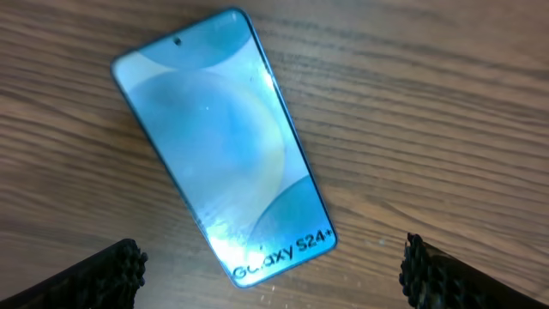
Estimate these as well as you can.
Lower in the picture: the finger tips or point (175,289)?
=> point (175,289)
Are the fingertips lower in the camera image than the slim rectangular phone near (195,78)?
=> yes
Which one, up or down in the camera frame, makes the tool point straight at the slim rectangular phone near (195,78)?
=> up
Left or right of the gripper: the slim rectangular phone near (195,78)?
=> left
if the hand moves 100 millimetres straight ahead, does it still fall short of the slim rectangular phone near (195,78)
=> no
